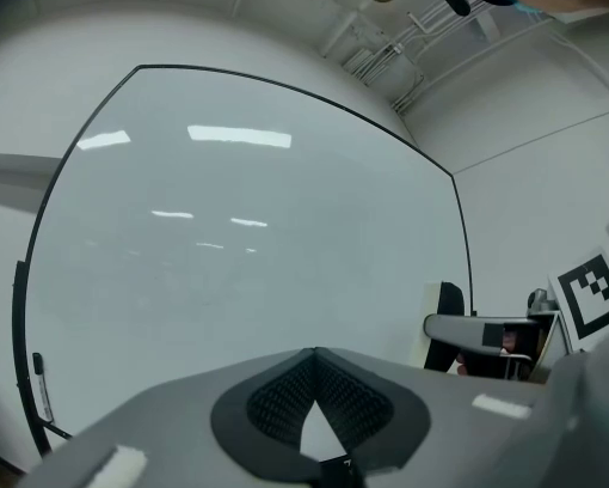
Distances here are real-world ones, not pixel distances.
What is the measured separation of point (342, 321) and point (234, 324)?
0.18 metres

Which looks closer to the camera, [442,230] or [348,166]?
[348,166]

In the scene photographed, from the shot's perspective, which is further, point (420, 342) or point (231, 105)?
point (231, 105)

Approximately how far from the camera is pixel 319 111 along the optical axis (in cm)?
42.9

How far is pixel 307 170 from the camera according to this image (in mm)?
358

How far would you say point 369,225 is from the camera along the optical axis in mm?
375

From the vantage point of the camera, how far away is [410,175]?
1.622 feet

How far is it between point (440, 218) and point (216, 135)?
2.129ft

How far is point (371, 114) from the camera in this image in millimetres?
1225

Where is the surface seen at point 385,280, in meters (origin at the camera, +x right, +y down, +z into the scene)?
(0.169, 0.075, 0.350)

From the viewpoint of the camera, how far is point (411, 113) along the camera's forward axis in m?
1.55

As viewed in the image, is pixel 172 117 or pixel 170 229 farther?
pixel 172 117

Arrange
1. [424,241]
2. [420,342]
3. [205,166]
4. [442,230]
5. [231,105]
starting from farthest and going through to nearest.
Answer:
[442,230]
[424,241]
[231,105]
[205,166]
[420,342]

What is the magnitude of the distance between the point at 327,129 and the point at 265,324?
17.94 inches

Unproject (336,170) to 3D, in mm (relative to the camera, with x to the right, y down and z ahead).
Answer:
(68, -164, 384)

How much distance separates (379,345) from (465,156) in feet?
5.37

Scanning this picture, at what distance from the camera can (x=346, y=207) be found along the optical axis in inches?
14.40

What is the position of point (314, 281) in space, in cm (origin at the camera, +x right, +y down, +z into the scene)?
(1.7, 6.4, 29.9)

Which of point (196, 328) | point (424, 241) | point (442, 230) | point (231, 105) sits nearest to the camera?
point (196, 328)

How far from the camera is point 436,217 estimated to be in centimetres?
49.1

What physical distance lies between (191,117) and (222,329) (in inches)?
15.97

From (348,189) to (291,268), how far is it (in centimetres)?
21.5

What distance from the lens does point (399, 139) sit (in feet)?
1.78
